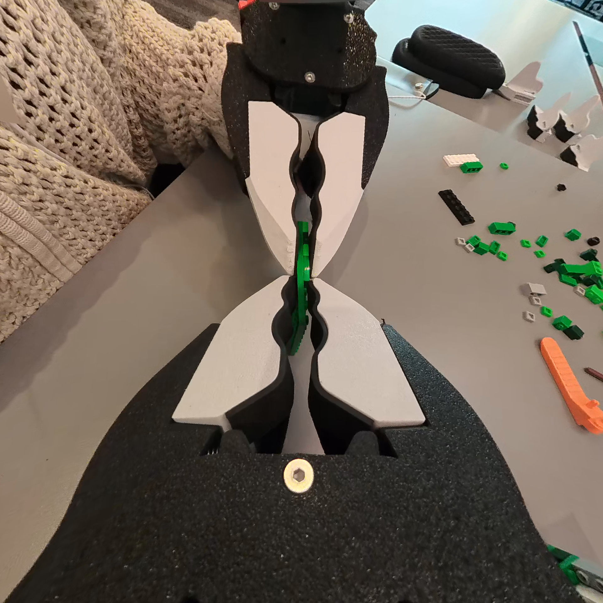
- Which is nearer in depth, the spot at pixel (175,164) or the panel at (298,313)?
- the panel at (298,313)
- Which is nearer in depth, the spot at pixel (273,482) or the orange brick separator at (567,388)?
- the spot at pixel (273,482)
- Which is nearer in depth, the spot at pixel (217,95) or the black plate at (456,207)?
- the spot at pixel (217,95)
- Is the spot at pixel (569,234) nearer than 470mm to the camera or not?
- yes
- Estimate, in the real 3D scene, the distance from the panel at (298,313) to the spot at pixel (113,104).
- about 20.8cm
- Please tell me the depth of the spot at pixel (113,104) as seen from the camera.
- about 18.4cm
